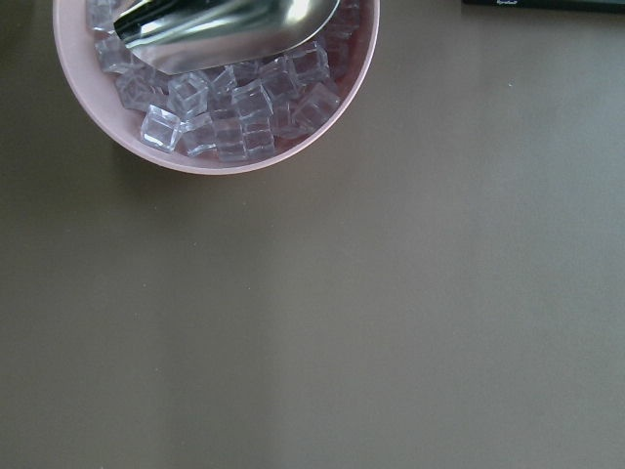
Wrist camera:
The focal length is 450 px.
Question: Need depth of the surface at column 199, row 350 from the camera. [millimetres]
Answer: ~370 mm

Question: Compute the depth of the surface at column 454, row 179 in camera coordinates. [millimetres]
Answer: ~363 mm

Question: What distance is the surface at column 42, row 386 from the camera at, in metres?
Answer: ~0.374 m

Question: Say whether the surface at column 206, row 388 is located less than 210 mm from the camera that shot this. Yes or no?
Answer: no

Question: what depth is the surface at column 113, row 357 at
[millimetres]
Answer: ~372 mm

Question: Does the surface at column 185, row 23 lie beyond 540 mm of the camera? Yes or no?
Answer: no

